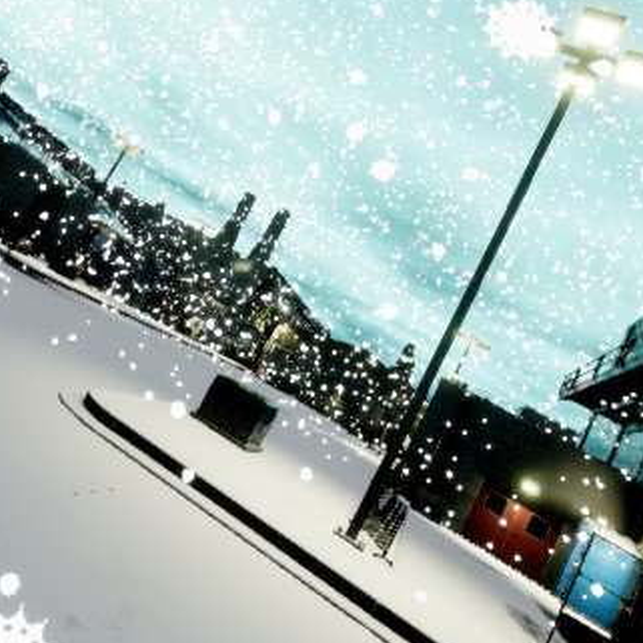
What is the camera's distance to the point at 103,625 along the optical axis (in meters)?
4.63

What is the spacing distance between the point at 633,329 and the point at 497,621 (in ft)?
110

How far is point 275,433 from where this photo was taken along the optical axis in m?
21.9

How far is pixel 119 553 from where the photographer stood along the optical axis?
19.3ft

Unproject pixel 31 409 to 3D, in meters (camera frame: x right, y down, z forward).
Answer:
(-3.89, 1.14, 8.38)

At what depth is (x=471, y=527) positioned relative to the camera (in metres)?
27.4

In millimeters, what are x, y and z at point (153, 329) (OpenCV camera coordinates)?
(-12497, 392, 46225)

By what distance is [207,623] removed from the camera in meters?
5.72

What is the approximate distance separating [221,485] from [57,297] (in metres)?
20.2

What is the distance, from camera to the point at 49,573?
15.7 ft

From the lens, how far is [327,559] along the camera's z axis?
9.08 metres

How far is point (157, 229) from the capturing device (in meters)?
66.0

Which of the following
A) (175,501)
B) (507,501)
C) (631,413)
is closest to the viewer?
(175,501)

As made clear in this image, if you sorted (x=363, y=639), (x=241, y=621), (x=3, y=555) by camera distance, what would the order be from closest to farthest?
(x=3, y=555) → (x=241, y=621) → (x=363, y=639)

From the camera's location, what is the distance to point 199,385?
25.8 meters

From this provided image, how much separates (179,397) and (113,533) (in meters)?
12.6

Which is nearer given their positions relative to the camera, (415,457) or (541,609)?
(541,609)

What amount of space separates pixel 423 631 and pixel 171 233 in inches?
2516

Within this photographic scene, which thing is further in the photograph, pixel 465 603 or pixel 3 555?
pixel 465 603

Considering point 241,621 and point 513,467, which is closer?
point 241,621

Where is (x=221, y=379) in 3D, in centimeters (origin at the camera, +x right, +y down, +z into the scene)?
(-233, 120, 1453)

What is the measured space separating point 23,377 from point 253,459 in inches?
213

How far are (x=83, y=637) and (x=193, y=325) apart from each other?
227 ft
